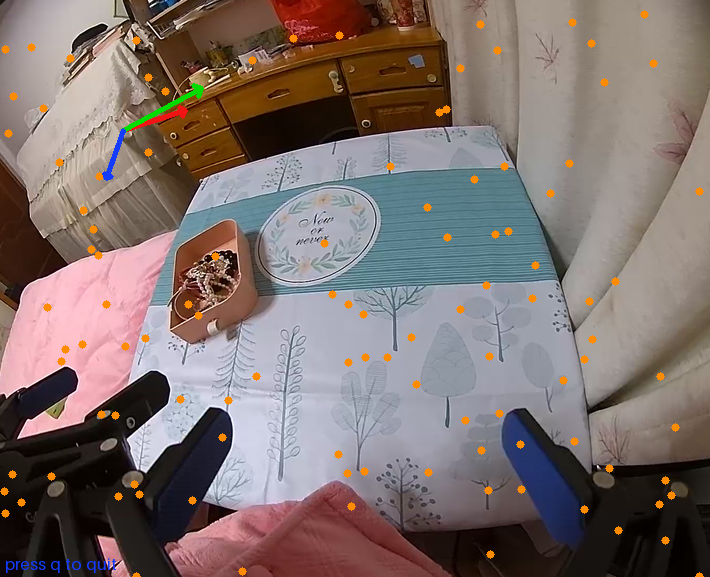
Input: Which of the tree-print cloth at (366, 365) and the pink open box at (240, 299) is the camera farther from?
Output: pink open box
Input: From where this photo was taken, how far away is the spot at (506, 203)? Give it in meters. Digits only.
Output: 0.435
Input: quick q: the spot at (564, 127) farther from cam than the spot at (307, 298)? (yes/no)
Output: No
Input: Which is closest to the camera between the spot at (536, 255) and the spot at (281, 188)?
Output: spot at (536, 255)
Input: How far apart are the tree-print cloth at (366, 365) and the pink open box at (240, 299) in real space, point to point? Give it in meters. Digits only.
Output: 0.192
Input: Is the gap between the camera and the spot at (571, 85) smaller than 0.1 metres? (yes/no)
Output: No
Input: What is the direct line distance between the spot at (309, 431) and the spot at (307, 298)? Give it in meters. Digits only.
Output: 0.175
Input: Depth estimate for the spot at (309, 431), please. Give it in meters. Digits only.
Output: 0.331
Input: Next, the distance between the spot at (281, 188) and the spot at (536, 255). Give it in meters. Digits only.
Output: 0.453
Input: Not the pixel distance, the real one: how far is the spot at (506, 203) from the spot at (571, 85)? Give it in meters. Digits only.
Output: 0.222
